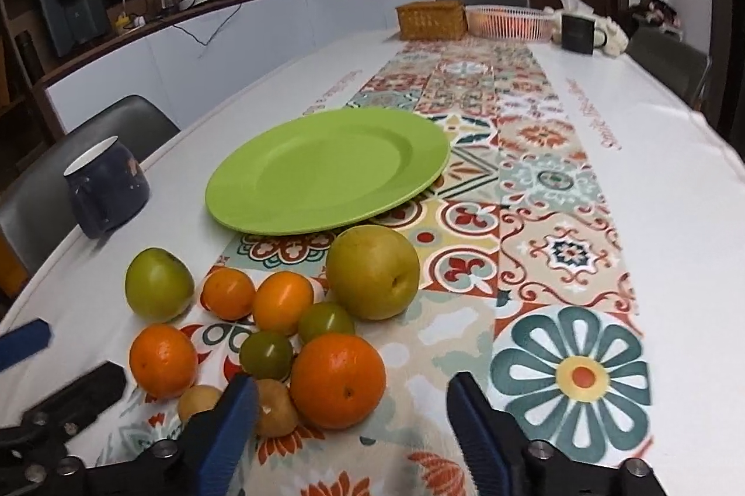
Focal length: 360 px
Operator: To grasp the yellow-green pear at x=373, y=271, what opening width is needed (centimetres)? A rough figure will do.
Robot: 5 centimetres.
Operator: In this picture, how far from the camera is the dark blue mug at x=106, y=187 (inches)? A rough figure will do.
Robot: 12 inches.
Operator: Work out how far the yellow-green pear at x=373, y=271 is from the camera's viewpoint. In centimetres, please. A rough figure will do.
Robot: 17 centimetres.
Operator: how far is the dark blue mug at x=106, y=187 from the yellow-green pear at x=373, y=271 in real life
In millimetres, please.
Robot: 312 millimetres.
